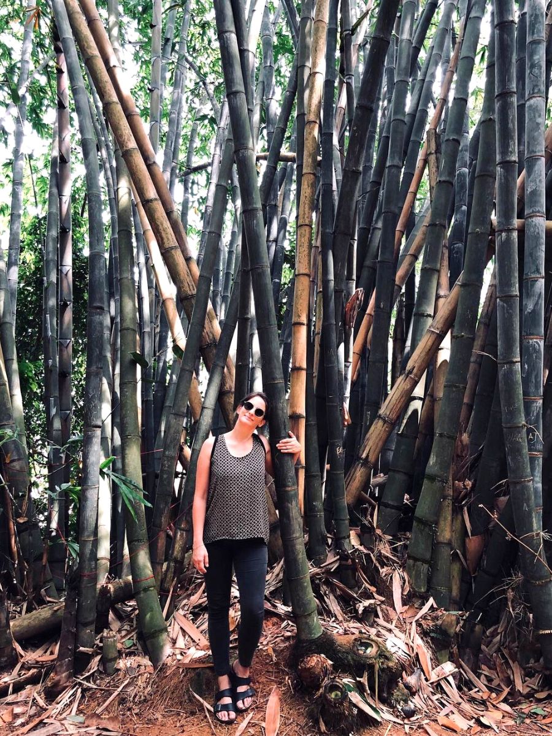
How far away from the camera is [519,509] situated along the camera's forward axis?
2.40m

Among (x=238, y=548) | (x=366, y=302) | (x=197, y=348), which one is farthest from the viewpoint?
(x=366, y=302)

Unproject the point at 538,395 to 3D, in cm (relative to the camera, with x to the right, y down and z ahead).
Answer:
(97, 10, 246)

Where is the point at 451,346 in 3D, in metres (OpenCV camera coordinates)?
(0.70, -0.09, 2.66)

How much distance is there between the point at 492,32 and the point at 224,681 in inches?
107

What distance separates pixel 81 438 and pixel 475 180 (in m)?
1.91

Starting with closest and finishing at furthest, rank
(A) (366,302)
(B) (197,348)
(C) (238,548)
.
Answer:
1. (C) (238,548)
2. (B) (197,348)
3. (A) (366,302)

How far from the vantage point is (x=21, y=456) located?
9.76ft

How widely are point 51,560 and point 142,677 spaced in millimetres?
1123

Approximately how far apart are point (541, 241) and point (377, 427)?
1033 millimetres

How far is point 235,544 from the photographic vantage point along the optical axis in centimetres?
220

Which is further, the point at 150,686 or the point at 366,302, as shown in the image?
the point at 366,302

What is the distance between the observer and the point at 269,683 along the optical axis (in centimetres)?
231

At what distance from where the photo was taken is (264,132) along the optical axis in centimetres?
747

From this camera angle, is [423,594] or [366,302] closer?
[423,594]

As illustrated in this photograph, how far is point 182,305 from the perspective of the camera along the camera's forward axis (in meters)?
2.76

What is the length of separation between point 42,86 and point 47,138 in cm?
115

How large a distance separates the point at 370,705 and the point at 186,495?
104cm

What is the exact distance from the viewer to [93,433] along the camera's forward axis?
256 cm

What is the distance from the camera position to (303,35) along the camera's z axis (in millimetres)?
2736

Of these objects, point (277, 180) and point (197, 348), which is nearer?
point (197, 348)

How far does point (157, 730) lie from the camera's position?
2195mm

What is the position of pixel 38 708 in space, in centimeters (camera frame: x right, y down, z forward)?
(-88, 126, 246)
